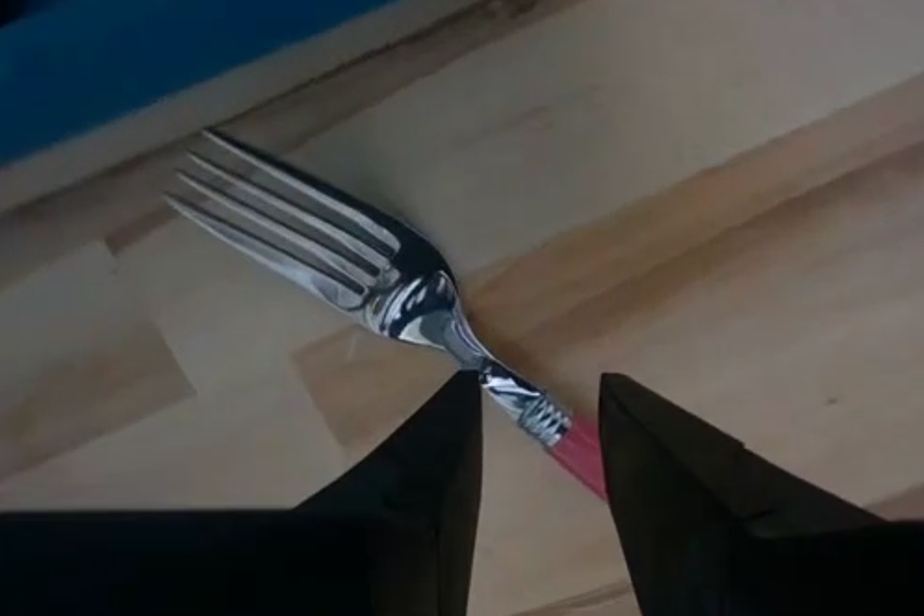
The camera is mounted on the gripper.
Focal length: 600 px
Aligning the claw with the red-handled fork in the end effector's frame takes 3.7cm to the left and 0.6cm up.
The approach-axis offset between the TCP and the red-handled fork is 3.8cm.
